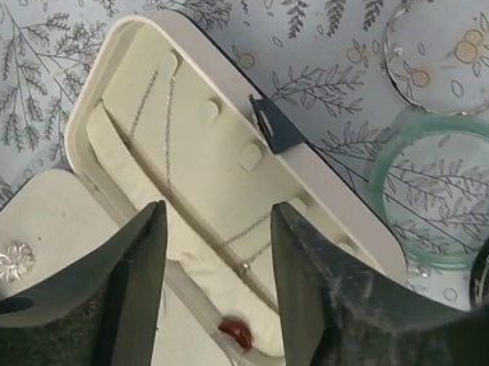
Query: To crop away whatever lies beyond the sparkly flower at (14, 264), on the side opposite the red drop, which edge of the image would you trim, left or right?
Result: left
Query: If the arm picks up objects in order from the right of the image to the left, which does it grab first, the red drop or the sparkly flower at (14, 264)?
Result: the red drop
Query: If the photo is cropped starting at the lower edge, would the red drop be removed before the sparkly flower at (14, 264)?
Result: yes
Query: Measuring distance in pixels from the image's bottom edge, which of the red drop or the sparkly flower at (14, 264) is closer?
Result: the red drop
